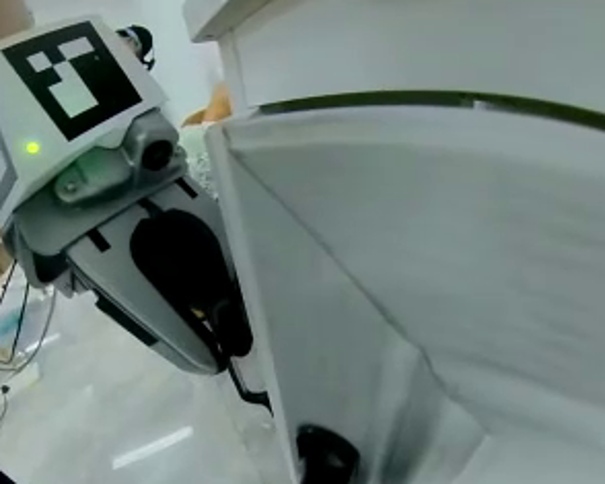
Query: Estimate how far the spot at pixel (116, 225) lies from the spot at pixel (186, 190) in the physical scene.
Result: 5.1 cm
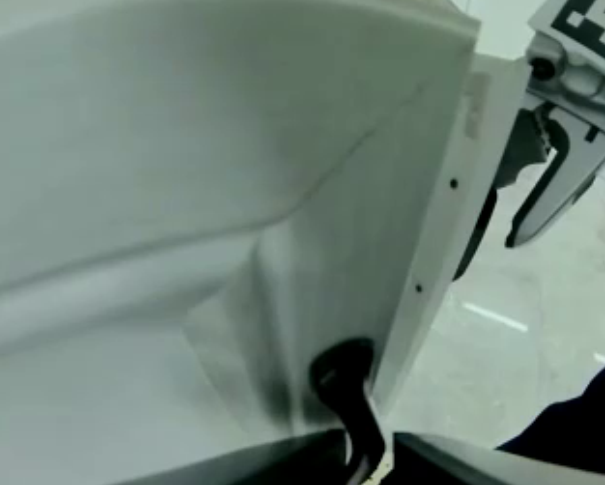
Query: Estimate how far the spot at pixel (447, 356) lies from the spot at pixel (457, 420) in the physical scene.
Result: 17.7 cm
